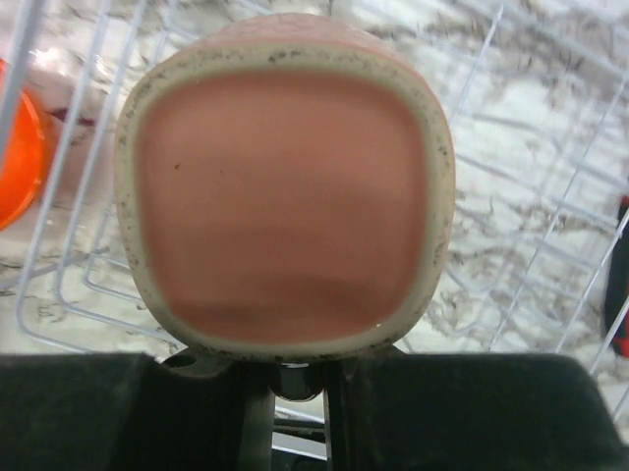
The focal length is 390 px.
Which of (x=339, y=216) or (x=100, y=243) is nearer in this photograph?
(x=339, y=216)

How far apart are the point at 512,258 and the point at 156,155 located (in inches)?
12.66

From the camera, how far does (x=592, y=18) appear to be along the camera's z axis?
0.289 metres

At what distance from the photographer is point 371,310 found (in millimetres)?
72

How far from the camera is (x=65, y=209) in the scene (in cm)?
26.2

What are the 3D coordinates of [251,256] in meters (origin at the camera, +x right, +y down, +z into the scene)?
(-0.012, 0.003, 0.068)

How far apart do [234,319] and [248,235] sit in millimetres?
17

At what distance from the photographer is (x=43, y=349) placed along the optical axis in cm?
27.9

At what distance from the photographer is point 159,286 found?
0.070 metres

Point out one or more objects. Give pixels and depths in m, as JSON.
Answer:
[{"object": "pinkish-tan mug", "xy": [285, 186], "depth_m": 0.064}]

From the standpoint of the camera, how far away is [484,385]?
0.032 meters

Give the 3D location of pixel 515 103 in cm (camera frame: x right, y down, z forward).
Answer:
(15.2, -10.3, 29.4)

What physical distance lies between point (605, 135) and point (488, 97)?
4.32 inches

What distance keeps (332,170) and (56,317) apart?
294 millimetres

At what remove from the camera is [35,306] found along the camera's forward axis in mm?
272

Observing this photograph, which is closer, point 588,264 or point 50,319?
point 50,319

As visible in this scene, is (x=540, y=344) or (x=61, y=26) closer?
(x=61, y=26)

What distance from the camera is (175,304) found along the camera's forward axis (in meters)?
0.071
